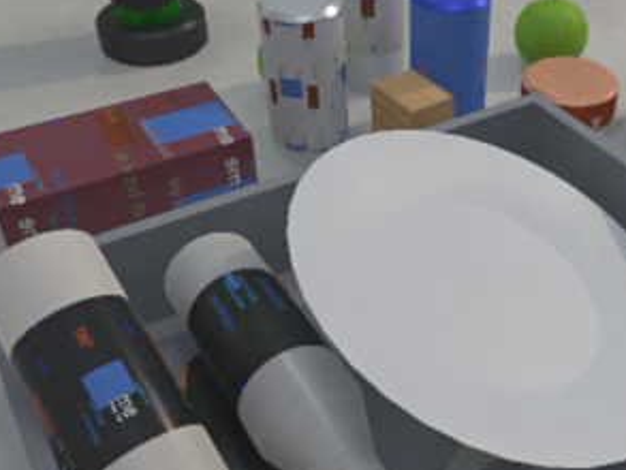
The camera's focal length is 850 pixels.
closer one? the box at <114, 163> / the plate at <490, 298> the plate
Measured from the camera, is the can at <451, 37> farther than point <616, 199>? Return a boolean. true
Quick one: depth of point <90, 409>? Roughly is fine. 0.39 meters
